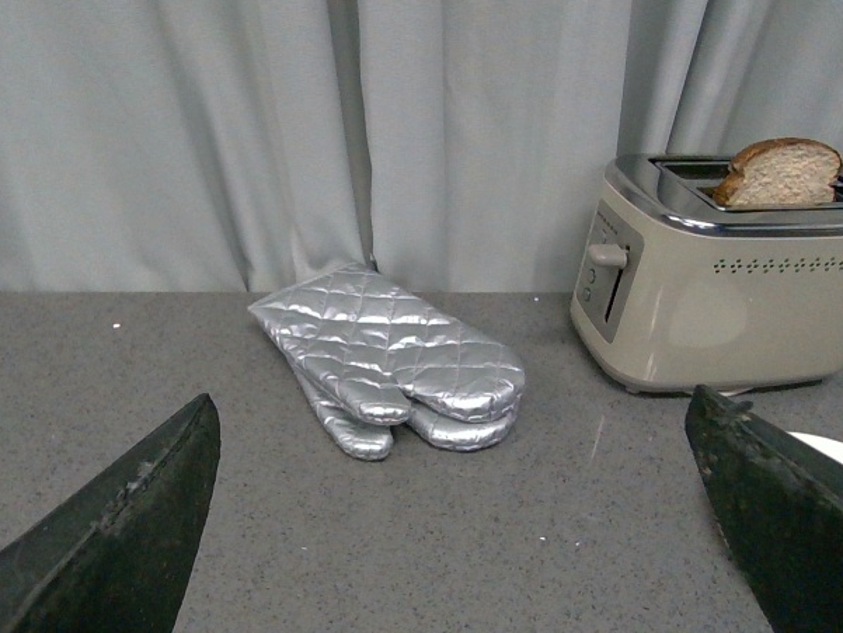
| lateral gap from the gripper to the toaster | Right: 0.24 meters. |
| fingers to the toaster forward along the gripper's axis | 0.32 meters. |
